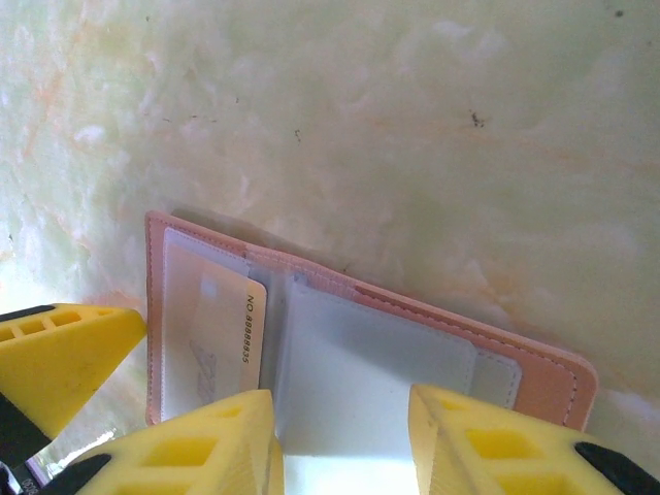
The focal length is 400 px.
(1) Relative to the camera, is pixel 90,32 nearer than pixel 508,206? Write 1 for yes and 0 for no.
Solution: 0
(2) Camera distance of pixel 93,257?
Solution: Around 21.2 centimeters
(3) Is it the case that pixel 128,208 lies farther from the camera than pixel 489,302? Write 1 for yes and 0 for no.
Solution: 1
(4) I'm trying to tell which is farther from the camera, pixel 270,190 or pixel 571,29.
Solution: Pixel 270,190
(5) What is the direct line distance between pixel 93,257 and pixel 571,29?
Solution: Around 22.5 centimeters
